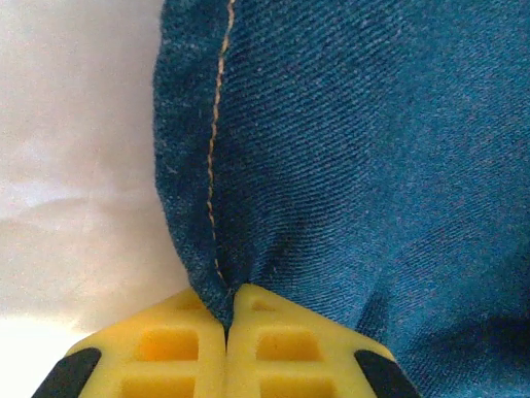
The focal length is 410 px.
the stitched denim located at (380, 123) offset from gripper (L/R): 31mm to the right
Up/down (gripper camera) from the gripper's centerline to the stitched denim located at (380, 123): up
camera depth of the stitched denim located at (380, 123): 82mm
